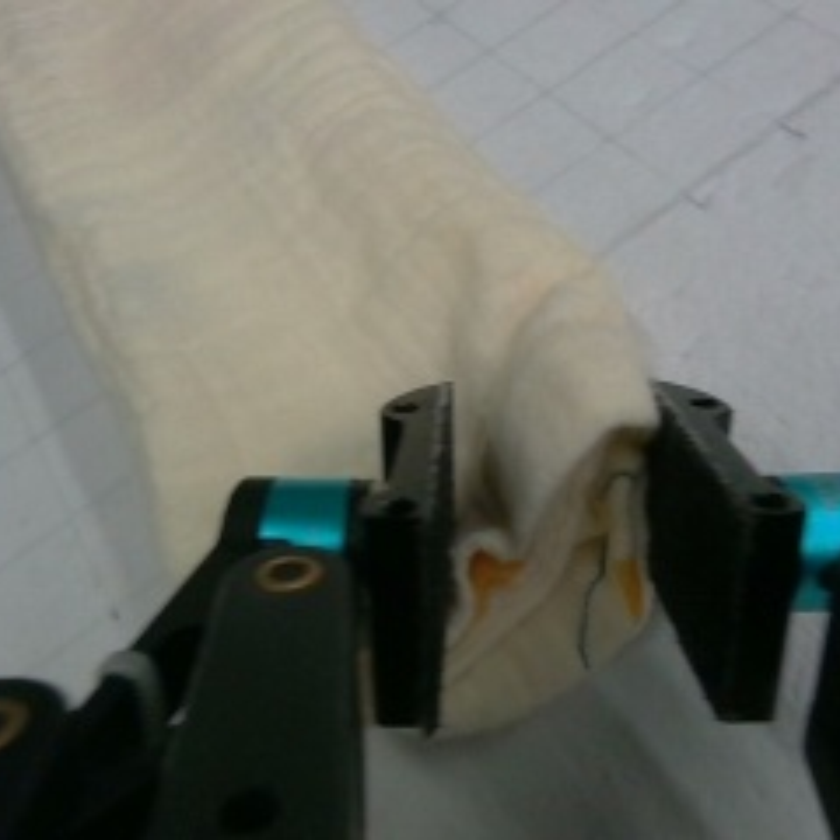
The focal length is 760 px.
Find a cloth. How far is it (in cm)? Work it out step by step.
Pixel: (306, 267)
Endpoints: (126, 403), (552, 226)
Span in the image = sqrt((552 - 126)^2 + (403 - 226)^2) = 461 px
Actual span ≈ 7.8 cm
Distance = focal length * actual span / span in the image = 760 * 7.8 / 461 = 12.9 cm
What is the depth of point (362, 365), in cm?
12.4
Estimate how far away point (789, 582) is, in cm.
6.9
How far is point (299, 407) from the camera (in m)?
0.122
